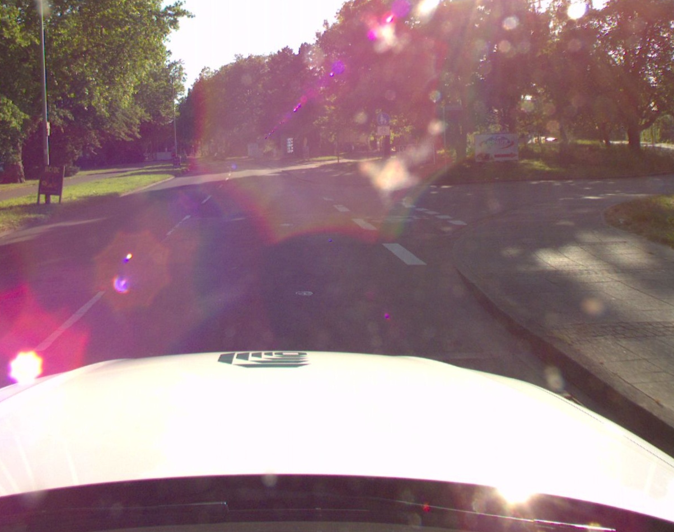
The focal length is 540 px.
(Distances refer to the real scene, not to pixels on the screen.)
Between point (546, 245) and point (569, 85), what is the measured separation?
25409 millimetres

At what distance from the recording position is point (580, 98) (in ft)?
116

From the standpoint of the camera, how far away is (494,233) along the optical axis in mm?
9575

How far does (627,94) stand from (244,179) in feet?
66.3

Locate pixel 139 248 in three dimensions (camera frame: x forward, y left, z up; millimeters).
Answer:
(8644, 3239, 252)

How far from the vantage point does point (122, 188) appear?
22.8 metres

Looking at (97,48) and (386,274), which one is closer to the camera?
(386,274)

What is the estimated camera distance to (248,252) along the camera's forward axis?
26.9 feet

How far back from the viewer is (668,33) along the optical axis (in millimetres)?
28212

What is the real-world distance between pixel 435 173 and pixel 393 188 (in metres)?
4.34

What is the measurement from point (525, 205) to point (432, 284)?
25.9ft

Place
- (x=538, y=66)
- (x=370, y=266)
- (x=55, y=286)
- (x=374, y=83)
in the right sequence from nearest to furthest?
(x=55, y=286) → (x=370, y=266) → (x=538, y=66) → (x=374, y=83)

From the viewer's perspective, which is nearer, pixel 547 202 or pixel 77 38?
pixel 547 202

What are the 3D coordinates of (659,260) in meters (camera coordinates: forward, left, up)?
(6.82, -3.53, 0.14)

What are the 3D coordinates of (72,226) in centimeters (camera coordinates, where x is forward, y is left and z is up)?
(1193, 614, 82)

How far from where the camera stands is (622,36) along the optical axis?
28.0m

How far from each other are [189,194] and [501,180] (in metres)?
12.3

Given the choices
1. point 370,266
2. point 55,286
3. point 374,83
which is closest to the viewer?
point 55,286

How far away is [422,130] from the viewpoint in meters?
30.2

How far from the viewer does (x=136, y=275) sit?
261 inches

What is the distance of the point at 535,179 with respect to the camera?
903 inches

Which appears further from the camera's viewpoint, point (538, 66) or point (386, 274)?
point (538, 66)

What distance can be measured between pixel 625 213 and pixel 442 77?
18.3 metres
